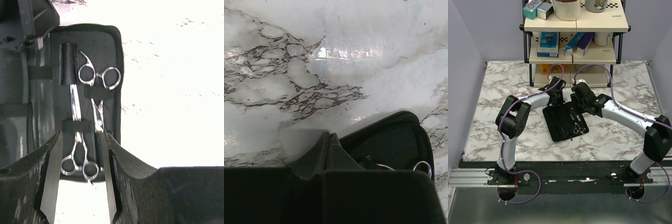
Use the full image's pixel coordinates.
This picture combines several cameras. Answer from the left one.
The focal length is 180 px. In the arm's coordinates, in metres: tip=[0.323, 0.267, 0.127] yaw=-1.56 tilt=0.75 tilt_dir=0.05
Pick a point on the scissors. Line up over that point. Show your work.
Scissors: at (86, 155)
Spot straight below the gripper: (88, 117)
Gap right in the image ≈ -0.005 m
Gap up in the image ≈ -0.056 m
Image right, in the arm's axes = (cos(yaw), sin(yaw)) = (cos(-1.56), sin(-1.56)) = (0.011, -1.000)
Image up, in the arm's axes = (-sin(yaw), cos(yaw)) = (1.000, 0.011)
Move = gap right · image right + gap up · image up = -0.005 · (0.011, -1.000) + (-0.056) · (1.000, 0.011) = (-0.056, 0.004) m
Target = tip + move = (0.323, 0.267) + (-0.056, 0.004) = (0.267, 0.271) m
Distance to move = √((-0.056)² + 0.004²) = 0.056 m
Lined up already (within 0.02 m)? 0.056 ≥ 0.02, so no
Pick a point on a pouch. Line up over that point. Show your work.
Pouch: at (113, 46)
Spot straight below the gripper: (88, 117)
Gap right in the image ≈ 0.034 m
Gap up in the image ≈ 0.093 m
Image right, in the arm's axes = (cos(yaw), sin(yaw)) = (cos(-1.56), sin(-1.56)) = (0.011, -1.000)
Image up, in the arm's axes = (-sin(yaw), cos(yaw)) = (1.000, 0.011)
Move = gap right · image right + gap up · image up = 0.034 · (0.011, -1.000) + 0.093 · (1.000, 0.011) = (0.093, -0.033) m
Target = tip + move = (0.323, 0.267) + (0.093, -0.033) = (0.416, 0.234) m
Distance to move = √(0.093² + (-0.033)²) = 0.099 m
Lined up already (within 0.02 m)? 0.099 ≥ 0.02, so no
